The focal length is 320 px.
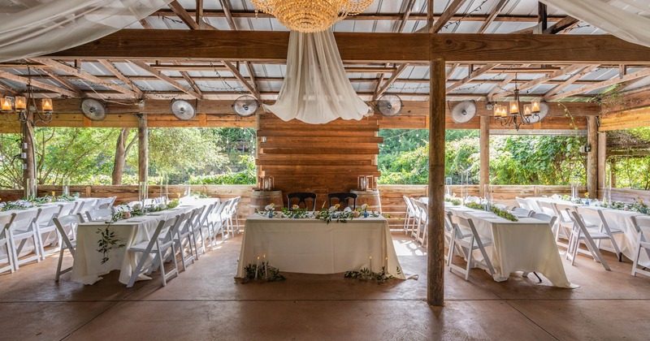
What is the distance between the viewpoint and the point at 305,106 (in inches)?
164

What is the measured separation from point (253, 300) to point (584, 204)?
20.8ft

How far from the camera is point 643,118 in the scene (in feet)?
23.7

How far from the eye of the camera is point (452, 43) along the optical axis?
3631mm

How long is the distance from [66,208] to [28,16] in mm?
5157

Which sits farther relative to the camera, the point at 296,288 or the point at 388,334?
the point at 296,288

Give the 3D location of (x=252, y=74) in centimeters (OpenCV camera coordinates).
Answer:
(-147, -194, 655)

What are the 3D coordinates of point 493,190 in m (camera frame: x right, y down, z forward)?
(4.37, 0.52, 8.42)

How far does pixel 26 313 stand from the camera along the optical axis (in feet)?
10.6

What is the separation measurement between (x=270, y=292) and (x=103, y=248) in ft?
6.89

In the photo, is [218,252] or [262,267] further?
[218,252]

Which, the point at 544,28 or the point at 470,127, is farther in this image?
the point at 470,127

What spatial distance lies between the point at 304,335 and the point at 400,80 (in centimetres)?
571

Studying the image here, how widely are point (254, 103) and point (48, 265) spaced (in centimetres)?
450

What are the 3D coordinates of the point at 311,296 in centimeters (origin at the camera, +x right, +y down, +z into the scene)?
(-15, 144, 369)

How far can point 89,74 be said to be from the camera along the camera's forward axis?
6.39 metres

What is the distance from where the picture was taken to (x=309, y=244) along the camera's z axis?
4.25 meters

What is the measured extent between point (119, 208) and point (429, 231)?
16.6 ft

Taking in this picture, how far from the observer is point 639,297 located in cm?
369

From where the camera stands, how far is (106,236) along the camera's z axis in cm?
392

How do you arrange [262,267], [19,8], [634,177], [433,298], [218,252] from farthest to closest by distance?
[634,177], [218,252], [262,267], [433,298], [19,8]

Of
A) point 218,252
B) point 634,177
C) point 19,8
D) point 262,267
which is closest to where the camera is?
point 19,8

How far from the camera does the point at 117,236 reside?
3.97 metres
